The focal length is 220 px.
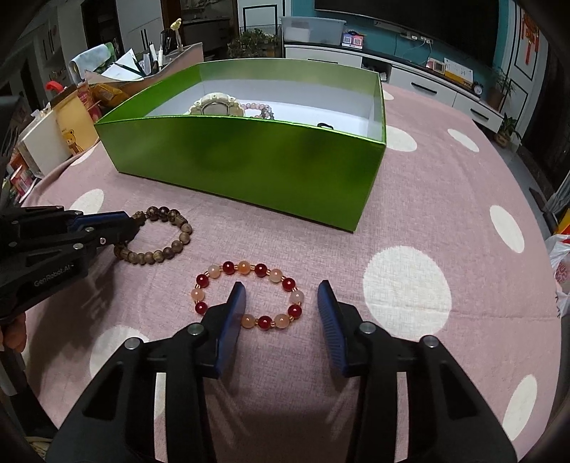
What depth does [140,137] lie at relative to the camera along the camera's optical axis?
0.144m

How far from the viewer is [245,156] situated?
0.424 feet

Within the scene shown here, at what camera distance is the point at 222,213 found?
16.5cm

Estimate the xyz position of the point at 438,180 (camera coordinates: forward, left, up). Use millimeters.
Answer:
(191, -171, 56)

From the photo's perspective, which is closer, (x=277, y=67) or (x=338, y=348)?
(x=338, y=348)

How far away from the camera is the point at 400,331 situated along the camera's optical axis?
0.109 metres

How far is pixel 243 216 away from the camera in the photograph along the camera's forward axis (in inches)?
6.42

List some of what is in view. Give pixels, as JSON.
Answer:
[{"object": "red bead bracelet", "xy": [249, 296]}]

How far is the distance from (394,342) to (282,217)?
11.6cm

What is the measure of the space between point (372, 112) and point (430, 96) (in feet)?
5.718

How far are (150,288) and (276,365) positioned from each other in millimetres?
97

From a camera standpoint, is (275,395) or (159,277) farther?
(159,277)

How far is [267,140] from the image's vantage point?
11.4cm

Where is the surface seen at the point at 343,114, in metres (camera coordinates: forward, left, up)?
(0.260, -0.083, 0.158)

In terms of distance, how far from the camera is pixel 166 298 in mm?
124

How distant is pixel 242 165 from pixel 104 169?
23.5cm

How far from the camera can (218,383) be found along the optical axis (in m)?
0.096

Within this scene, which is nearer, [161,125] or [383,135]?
[383,135]
